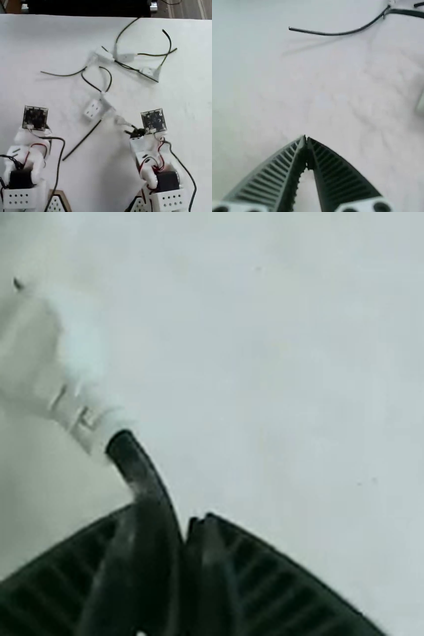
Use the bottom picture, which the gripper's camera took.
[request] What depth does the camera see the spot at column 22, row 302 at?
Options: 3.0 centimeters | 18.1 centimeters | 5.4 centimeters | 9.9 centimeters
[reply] 18.1 centimeters
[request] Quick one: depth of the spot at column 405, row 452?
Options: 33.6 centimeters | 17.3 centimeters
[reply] 17.3 centimeters
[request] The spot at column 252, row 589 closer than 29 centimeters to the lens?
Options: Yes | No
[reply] Yes
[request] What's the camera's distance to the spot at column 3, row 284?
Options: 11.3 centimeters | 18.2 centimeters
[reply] 18.2 centimeters
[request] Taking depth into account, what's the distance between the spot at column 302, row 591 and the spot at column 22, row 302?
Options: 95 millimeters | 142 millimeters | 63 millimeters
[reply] 95 millimeters
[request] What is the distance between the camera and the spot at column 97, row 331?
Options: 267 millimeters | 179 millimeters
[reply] 179 millimeters
